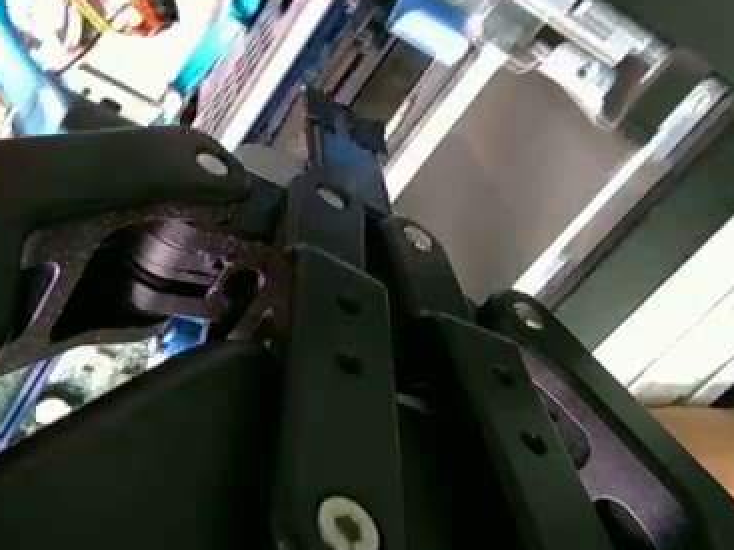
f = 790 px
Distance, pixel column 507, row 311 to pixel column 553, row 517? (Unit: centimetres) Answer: Looks like 4.8 cm.
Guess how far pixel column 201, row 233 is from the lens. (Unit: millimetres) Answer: Close to 107 mm.
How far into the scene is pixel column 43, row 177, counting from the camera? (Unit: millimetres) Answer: Pixel column 43, row 177 sits about 87 mm away.
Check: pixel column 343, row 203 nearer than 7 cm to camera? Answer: No.
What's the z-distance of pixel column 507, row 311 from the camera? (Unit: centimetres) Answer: That's 12.4 cm.
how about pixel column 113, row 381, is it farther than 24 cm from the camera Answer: Yes.
